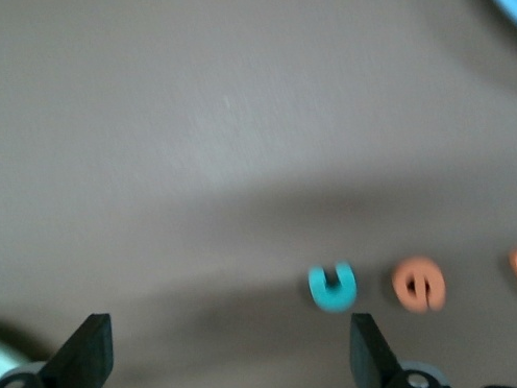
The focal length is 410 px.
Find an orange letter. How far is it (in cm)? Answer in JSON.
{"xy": [419, 287], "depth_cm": 21.1}
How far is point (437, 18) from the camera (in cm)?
21.4
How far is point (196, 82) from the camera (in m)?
0.225
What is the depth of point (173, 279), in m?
0.228
